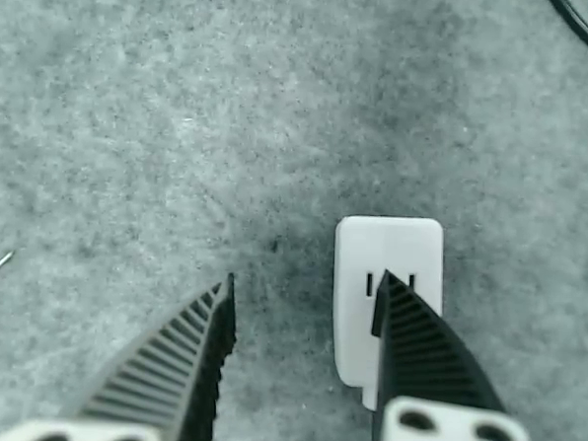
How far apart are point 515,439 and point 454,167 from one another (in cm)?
10.2

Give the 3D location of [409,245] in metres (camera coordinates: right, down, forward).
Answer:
(0.036, 0.008, 0.138)

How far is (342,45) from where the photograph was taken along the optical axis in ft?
0.50

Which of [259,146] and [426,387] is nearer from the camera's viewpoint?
[426,387]

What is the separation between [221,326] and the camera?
4.36 inches

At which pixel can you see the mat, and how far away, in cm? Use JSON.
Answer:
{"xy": [169, 130], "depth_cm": 14.6}

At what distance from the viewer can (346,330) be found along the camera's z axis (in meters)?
0.13

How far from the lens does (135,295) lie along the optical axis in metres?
0.14

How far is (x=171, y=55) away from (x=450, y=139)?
0.324 feet

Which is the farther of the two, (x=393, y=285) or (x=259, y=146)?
(x=259, y=146)

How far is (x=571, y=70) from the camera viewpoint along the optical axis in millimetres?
161

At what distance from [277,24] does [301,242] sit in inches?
2.95

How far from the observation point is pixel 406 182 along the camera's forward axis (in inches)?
6.01

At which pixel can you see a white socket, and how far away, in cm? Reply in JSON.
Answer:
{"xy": [386, 246], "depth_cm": 13.8}

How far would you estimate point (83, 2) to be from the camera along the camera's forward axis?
147mm

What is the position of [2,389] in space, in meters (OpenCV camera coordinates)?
(-0.090, 0.052, 0.136)

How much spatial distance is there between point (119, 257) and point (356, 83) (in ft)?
0.32

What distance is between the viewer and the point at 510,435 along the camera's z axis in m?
0.07

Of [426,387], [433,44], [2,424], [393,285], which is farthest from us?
[433,44]
